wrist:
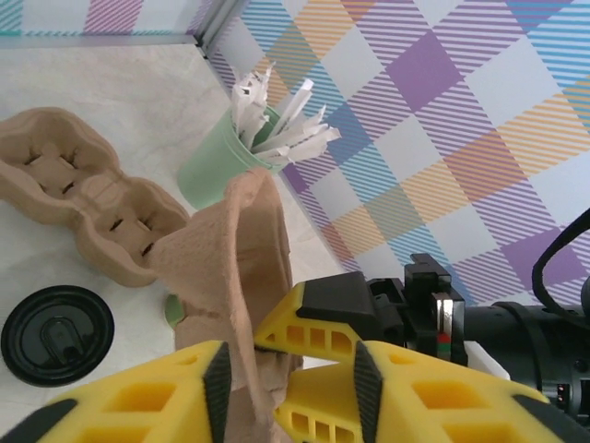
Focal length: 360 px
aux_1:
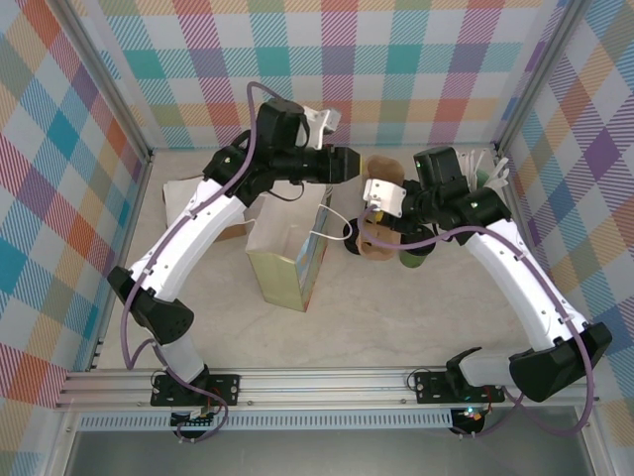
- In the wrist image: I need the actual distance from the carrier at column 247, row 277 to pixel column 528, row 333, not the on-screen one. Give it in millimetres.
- 141 mm.
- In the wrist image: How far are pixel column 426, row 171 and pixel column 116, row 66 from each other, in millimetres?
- 533 mm.
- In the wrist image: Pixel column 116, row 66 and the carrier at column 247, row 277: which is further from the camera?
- Pixel column 116, row 66.
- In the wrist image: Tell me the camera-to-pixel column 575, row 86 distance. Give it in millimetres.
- 467 mm.
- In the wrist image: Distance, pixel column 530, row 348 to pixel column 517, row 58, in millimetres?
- 477 mm.
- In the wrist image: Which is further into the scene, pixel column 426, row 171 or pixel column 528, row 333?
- Pixel column 426, row 171.
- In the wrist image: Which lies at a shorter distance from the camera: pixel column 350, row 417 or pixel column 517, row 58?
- Pixel column 350, row 417.
